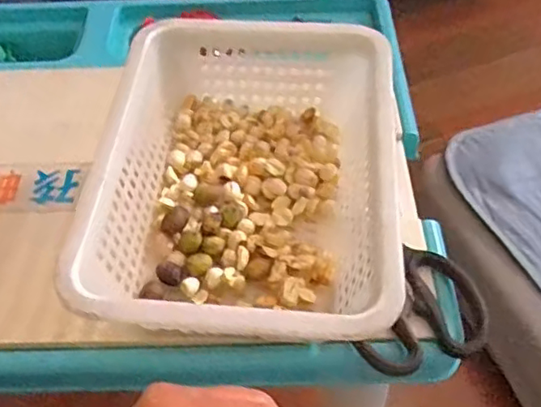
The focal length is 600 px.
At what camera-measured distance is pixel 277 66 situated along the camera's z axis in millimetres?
484

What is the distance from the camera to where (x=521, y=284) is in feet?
2.623

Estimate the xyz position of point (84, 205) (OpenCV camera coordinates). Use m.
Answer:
(-0.114, 0.001, 0.363)

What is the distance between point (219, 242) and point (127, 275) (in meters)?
0.070

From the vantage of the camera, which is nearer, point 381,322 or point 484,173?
point 381,322

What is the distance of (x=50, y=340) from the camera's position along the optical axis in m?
0.405

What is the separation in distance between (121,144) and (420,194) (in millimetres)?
603

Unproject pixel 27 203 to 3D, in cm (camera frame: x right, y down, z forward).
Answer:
(-19.7, 0.0, 47.6)

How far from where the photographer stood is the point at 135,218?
412mm

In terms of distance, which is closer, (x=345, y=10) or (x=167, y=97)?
(x=167, y=97)

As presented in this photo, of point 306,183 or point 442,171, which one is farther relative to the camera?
point 442,171

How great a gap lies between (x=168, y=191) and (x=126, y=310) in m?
0.147

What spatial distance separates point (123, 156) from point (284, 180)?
125mm

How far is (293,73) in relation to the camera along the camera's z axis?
1.598 ft

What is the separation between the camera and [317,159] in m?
0.483

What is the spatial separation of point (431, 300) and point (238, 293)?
135 mm

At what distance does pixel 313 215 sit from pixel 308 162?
4.3 cm

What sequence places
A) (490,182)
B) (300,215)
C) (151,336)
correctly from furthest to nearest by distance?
1. (490,182)
2. (300,215)
3. (151,336)

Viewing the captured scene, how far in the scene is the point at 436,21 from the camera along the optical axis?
1.290 metres

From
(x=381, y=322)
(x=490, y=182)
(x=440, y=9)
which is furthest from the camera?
(x=440, y=9)

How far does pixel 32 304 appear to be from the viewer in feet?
1.369

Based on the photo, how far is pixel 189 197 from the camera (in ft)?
1.468

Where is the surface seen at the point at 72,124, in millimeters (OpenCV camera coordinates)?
(-176, -70, 528)
